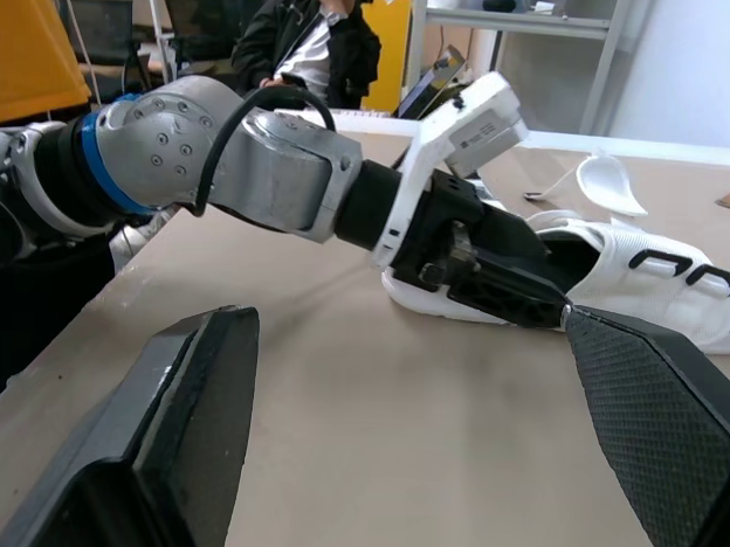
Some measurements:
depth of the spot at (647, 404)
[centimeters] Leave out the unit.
7.3
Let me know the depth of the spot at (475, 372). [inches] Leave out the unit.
10.6
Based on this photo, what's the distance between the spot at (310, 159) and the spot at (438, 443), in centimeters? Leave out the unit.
15.9
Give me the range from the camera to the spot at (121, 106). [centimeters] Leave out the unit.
23.6
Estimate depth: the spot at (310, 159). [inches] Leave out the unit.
9.3
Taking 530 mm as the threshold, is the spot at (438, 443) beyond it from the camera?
No
